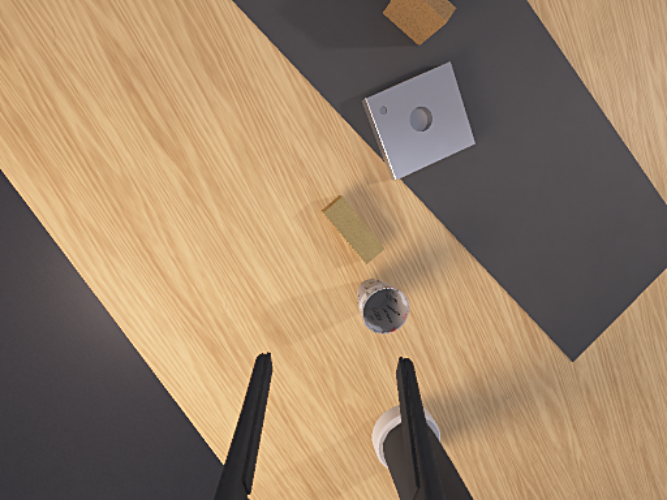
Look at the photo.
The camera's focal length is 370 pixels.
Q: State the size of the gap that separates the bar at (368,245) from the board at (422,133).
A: About 58 mm
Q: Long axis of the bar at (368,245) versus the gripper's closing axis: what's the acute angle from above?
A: About 49 degrees
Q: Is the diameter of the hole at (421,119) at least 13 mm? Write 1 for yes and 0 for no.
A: 1
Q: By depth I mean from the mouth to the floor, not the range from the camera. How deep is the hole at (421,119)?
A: About 13 mm
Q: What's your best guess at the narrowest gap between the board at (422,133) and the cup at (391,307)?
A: About 115 mm
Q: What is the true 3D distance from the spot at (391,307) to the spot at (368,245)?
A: About 81 mm
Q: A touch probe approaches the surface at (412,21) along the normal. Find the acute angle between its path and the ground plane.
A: About 0 degrees
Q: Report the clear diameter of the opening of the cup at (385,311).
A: About 50 mm
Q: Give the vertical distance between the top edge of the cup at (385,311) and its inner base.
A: About 55 mm
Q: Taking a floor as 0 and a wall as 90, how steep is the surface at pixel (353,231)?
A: About 0 degrees
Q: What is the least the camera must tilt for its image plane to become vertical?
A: About 74 degrees
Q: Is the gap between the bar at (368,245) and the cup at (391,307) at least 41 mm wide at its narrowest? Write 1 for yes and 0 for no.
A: 0
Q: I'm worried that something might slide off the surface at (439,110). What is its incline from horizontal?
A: About 0 degrees
